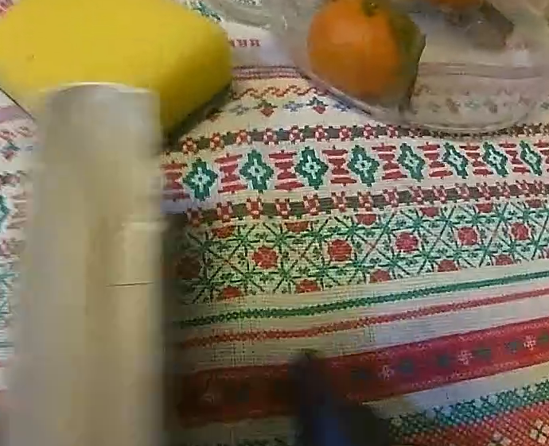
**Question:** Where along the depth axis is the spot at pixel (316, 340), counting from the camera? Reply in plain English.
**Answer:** The z-distance from the camera to the spot at pixel (316, 340) is 5.1 in.

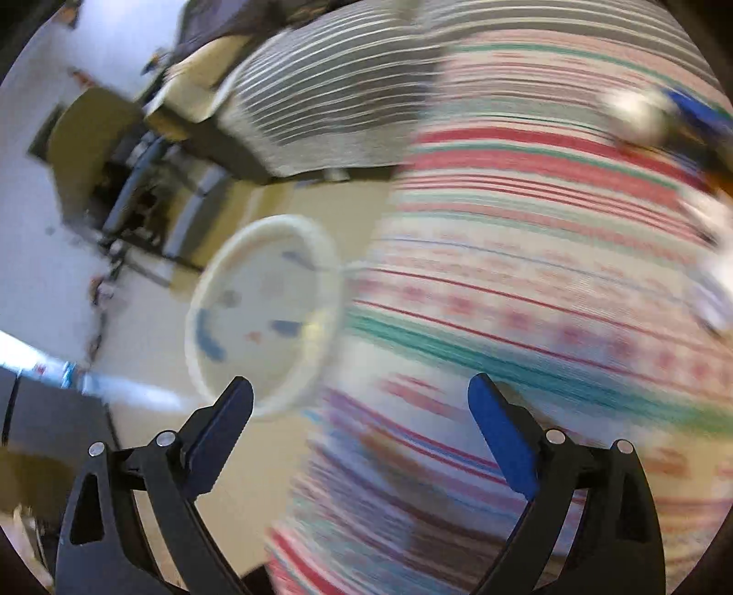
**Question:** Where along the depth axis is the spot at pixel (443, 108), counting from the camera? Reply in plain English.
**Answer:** The z-distance from the camera to the spot at pixel (443, 108) is 7.4 in.

